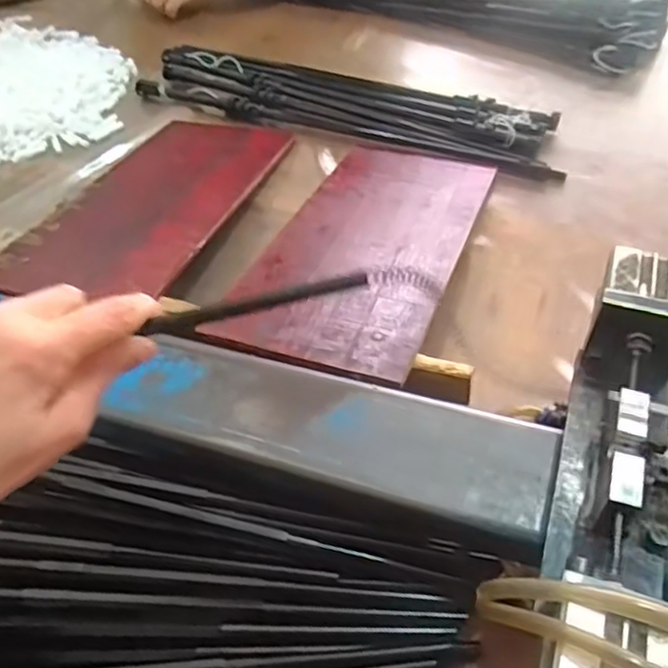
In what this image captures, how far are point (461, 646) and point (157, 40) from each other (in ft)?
3.334

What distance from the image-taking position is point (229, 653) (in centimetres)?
39.7

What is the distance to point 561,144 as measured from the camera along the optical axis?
732 mm

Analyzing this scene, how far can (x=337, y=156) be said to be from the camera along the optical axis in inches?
29.55

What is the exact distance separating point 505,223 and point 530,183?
0.075m

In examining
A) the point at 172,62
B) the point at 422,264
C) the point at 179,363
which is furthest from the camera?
the point at 172,62

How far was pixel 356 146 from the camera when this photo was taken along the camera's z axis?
0.757 meters

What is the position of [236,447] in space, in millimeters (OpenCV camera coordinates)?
(-64, 74, 418)

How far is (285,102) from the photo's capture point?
0.810 meters

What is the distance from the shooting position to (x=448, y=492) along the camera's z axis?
421 millimetres

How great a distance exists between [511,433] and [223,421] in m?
0.192

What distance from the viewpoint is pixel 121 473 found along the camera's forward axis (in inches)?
17.76

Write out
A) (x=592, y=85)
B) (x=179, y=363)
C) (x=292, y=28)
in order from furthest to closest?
(x=292, y=28) → (x=592, y=85) → (x=179, y=363)

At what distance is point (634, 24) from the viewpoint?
2.636ft

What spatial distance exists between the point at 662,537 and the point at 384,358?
20.7cm

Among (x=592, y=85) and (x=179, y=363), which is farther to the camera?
(x=592, y=85)

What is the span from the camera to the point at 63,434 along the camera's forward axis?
0.273 meters

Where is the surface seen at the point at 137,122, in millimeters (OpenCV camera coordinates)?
(-261, -281, 845)

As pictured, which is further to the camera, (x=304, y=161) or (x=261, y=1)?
(x=261, y=1)

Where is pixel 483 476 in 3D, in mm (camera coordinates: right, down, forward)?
(98, 94, 422)

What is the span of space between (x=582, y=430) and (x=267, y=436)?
0.200 m

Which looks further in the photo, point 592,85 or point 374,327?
point 592,85

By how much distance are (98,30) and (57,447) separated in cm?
101.2
